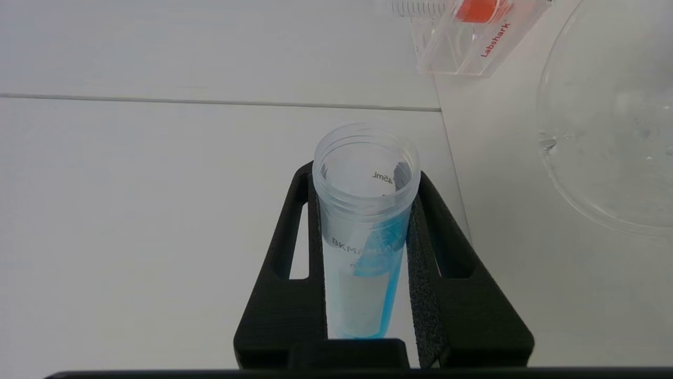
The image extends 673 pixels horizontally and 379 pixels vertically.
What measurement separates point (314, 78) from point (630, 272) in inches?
14.28

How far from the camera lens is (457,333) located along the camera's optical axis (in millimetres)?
66

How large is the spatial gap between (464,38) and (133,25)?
395mm

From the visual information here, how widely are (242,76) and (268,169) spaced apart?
13.1 centimetres

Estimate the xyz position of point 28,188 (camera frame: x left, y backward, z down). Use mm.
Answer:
(303, -334, 2)

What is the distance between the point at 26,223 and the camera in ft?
1.057

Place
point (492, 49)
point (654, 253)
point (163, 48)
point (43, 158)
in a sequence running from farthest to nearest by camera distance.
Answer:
point (163, 48) > point (43, 158) > point (492, 49) > point (654, 253)

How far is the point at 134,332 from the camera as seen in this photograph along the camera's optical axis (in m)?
0.300

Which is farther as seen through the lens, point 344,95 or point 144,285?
point 344,95

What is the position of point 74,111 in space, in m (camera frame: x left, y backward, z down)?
(0.285, -0.371, -0.083)

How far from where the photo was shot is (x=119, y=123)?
37.3cm

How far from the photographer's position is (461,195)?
1.299 ft

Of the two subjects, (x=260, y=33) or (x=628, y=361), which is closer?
(x=628, y=361)

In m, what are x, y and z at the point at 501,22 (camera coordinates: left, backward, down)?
(-0.137, -0.273, -0.133)

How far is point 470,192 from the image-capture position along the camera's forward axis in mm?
394

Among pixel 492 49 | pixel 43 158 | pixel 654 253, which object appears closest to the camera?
pixel 654 253

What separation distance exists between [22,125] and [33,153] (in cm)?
3.7

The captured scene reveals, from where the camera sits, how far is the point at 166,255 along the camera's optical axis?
33.0cm

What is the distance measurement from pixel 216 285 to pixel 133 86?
0.830 feet

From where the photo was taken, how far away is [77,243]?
1.056 ft

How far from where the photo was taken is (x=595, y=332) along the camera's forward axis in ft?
0.772

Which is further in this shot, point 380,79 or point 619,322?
point 380,79

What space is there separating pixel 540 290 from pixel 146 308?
1.148 ft
